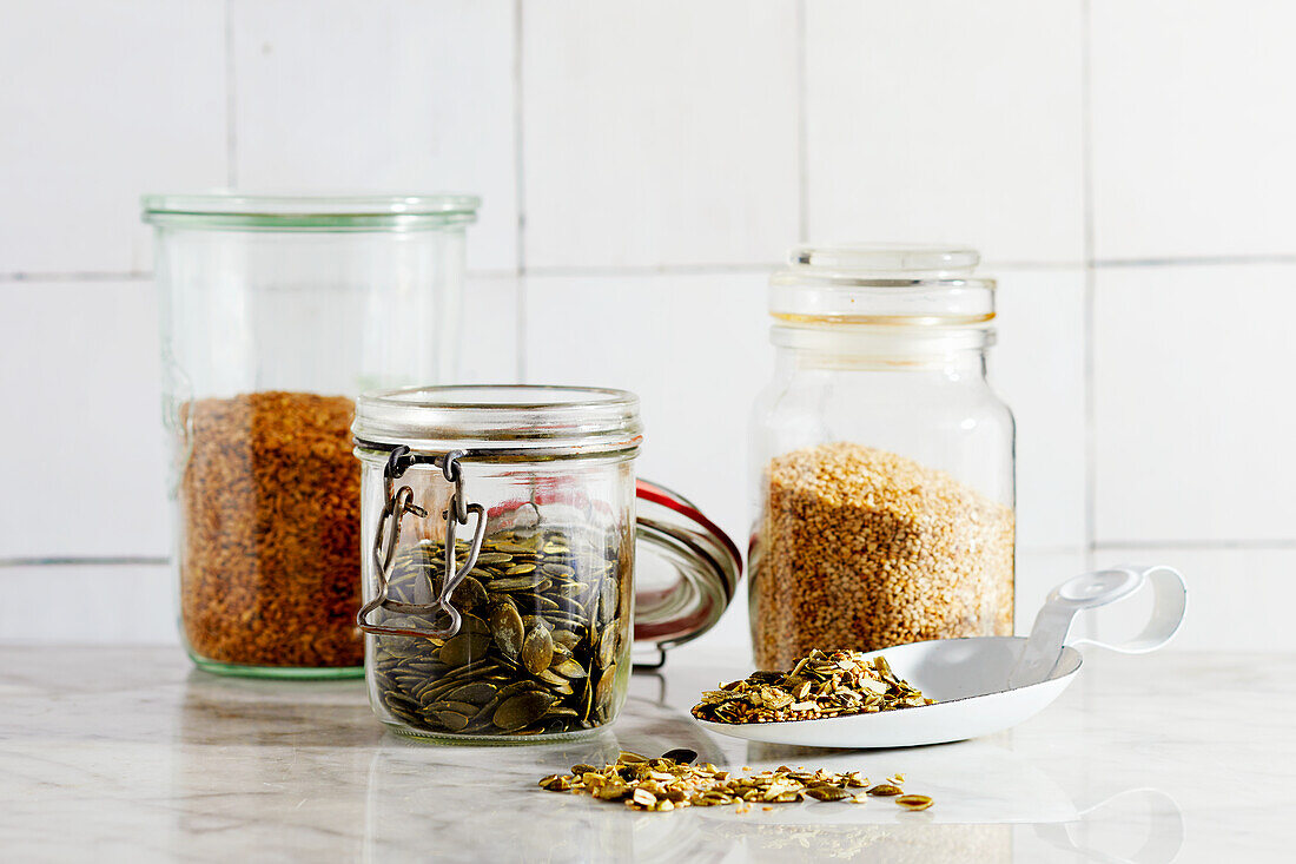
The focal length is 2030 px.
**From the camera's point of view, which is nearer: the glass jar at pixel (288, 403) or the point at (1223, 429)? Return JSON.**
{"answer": "glass jar at pixel (288, 403)"}

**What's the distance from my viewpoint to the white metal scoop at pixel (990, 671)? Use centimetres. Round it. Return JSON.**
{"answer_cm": 61}

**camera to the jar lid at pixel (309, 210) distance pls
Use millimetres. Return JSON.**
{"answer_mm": 651}

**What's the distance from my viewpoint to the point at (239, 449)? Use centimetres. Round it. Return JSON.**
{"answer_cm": 64}

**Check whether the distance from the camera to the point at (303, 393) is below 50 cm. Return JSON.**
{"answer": false}

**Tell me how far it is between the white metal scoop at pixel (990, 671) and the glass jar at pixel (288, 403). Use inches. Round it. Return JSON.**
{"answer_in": 9}

